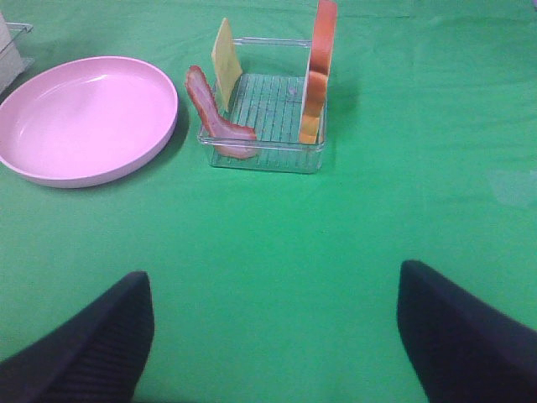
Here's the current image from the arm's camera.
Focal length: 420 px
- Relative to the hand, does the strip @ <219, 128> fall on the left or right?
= left
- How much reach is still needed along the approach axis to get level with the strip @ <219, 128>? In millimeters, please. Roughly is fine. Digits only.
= 347
